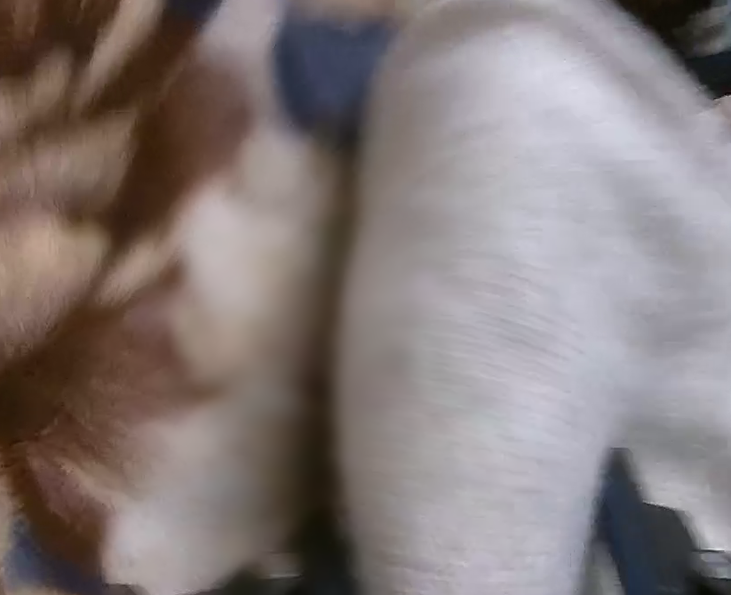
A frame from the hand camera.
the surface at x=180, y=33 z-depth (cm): 11.7
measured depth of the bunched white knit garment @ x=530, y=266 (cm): 9.3
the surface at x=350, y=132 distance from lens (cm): 14.5
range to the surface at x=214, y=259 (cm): 12.2
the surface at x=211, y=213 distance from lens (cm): 12.3
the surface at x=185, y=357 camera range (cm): 11.7
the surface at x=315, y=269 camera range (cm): 13.7
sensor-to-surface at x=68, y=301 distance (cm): 10.3
